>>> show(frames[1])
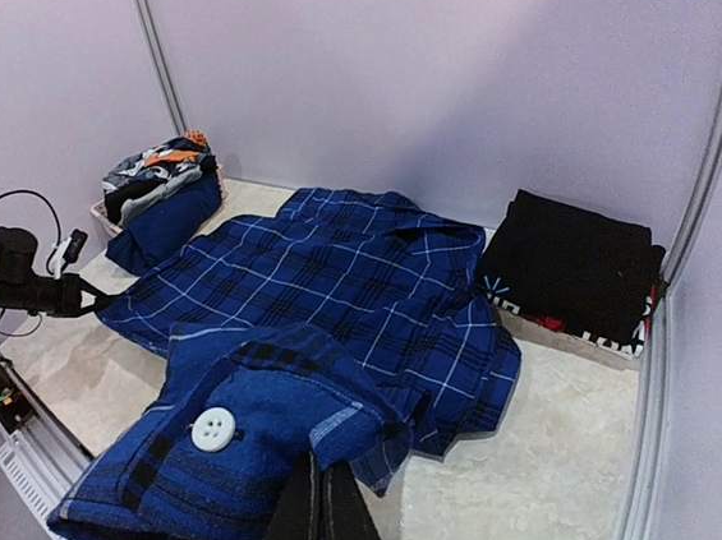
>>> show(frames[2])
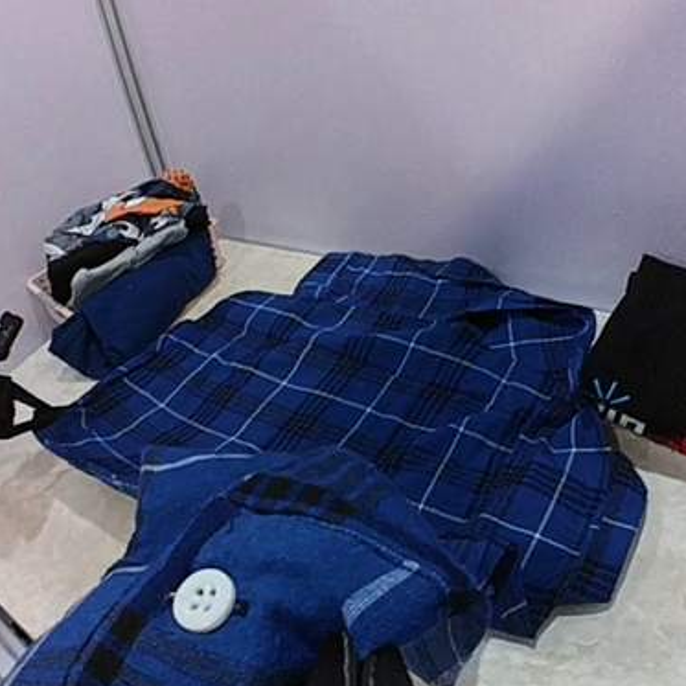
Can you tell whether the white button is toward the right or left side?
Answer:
left
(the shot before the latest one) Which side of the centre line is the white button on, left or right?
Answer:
left
